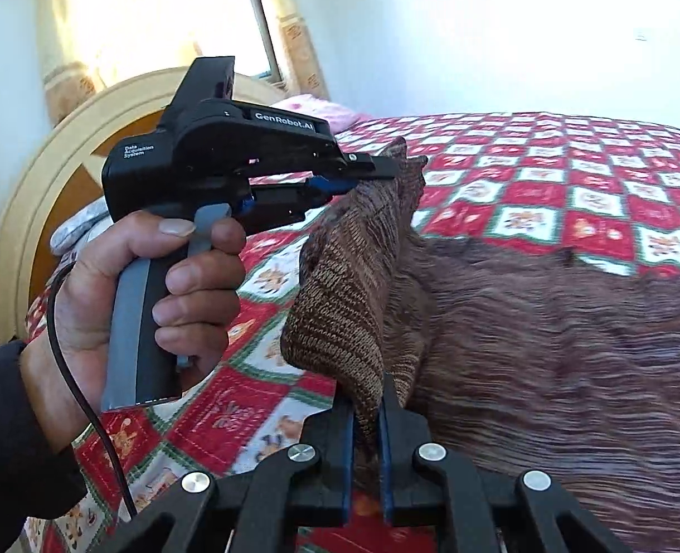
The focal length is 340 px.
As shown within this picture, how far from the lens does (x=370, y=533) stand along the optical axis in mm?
151

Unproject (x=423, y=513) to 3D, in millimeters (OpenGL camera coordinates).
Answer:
(18, -52, -60)

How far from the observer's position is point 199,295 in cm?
15.3

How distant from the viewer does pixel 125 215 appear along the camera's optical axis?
15.3 cm

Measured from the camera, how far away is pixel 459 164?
0.636 metres

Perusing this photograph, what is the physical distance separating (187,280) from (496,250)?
307mm

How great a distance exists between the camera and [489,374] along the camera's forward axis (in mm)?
205

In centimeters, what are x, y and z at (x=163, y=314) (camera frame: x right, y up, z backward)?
(-8.3, -1.7, -14.4)

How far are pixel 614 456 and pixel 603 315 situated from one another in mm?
124

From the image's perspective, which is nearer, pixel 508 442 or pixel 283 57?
pixel 508 442

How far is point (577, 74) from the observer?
1404 mm

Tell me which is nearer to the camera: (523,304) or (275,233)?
(523,304)

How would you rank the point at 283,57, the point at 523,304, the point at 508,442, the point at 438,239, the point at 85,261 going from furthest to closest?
the point at 283,57 → the point at 438,239 → the point at 523,304 → the point at 508,442 → the point at 85,261

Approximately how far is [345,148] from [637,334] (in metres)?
0.980

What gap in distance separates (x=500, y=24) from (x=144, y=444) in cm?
238.0

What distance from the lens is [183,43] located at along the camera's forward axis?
47.43 inches

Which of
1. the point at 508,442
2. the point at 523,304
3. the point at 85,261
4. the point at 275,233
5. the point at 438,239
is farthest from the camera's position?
the point at 275,233

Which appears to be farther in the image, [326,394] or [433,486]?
[326,394]

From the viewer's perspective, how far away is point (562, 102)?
1560 millimetres

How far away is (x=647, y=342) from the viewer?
0.175m

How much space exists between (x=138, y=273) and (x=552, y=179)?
22.40 inches

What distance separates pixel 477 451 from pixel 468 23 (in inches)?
90.52

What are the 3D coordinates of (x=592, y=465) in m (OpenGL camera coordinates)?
(0.142, -0.106, -0.131)
